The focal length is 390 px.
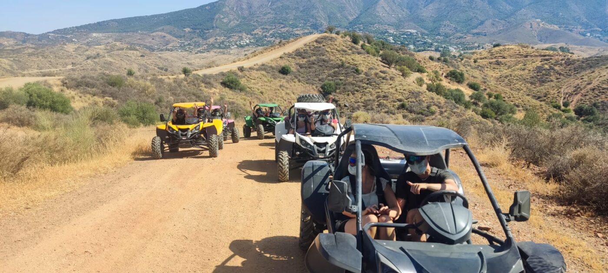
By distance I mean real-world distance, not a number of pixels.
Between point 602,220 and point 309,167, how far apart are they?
5.03 meters

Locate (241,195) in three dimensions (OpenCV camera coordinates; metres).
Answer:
(-1.25, 1.18, 7.80)

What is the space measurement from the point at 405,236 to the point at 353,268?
2.96 ft

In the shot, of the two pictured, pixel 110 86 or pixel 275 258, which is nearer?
pixel 275 258

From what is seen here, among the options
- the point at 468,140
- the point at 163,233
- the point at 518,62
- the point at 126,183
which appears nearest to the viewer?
the point at 163,233

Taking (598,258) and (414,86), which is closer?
(598,258)

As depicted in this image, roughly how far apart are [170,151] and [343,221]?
32.3 feet

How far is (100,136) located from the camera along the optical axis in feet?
40.3

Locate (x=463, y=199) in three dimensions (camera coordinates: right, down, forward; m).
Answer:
(1.38, 0.55, 3.39)

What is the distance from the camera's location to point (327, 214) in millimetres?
4035

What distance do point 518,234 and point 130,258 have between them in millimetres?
5355

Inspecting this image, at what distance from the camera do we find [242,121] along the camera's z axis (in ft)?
83.3

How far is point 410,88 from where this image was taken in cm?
3944

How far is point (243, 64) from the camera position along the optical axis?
2019 inches

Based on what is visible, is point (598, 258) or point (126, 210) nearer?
point (598, 258)

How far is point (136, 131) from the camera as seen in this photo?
17.4 meters

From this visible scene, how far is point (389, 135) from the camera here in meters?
3.57

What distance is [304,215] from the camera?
472 cm

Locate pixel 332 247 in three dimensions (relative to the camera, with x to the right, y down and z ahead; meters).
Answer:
(0.21, 0.82, 2.87)

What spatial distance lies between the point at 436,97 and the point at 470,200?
32.6 metres

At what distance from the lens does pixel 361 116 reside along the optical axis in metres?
24.1

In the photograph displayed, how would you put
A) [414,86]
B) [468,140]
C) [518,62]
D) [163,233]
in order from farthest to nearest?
1. [518,62]
2. [414,86]
3. [468,140]
4. [163,233]

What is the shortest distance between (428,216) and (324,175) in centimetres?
181
